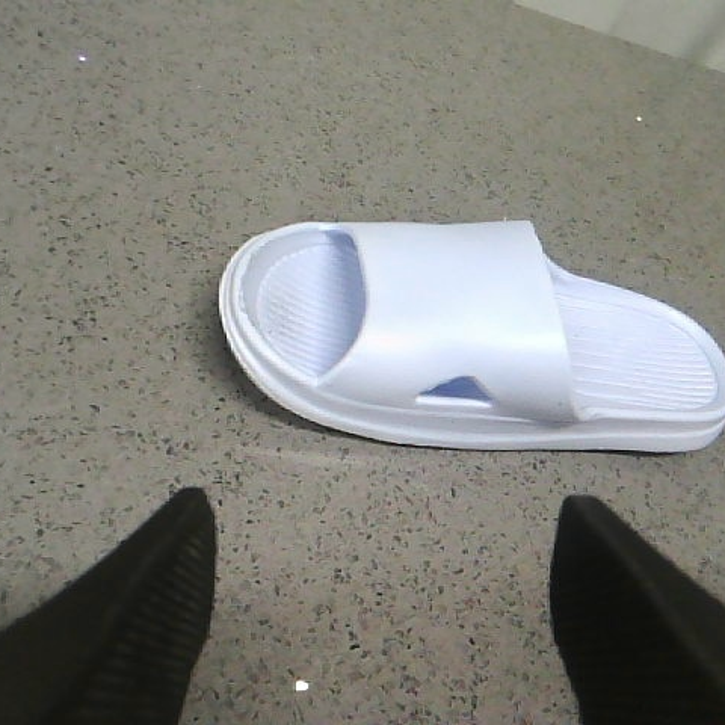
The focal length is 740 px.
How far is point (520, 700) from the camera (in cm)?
25.1
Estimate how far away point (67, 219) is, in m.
0.294
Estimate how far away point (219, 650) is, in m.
0.224
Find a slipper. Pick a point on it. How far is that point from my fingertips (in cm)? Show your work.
Where the fingertips would meet: pixel (389, 544), depth: about 11.6 cm
Slipper: pixel (443, 336), depth: about 27.2 cm
Ahead = object depth - fingertip depth = 27.2 - 11.6 = 15.6 cm
Right of the fingertips: about 1.9 cm
Down from the fingertips: about -3.2 cm
Distance = sqrt(ahead^2 + right^2 + down^2) = sqrt(15.6^2 + 1.9^2 + (-3.2)^2) = 16.0 cm
